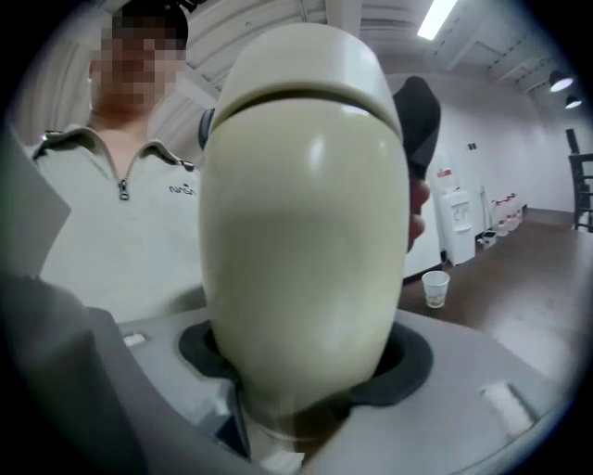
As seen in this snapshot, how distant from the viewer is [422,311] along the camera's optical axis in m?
0.308

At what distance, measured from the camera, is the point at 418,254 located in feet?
4.084

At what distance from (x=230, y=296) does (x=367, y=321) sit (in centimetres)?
6.6

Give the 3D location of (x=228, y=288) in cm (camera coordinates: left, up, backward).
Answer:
(3.3, -2.5, -5.8)

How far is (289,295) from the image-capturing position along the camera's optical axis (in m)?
0.055

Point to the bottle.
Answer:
(306, 233)

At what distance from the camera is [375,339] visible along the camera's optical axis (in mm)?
60

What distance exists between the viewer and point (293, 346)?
5.5cm

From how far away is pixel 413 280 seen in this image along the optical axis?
1291 millimetres

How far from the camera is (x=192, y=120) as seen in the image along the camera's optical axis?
130.0 centimetres

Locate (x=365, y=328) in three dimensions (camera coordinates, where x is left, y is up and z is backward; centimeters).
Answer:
(-3.2, -4.7, -5.8)

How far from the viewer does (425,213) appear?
1.153m
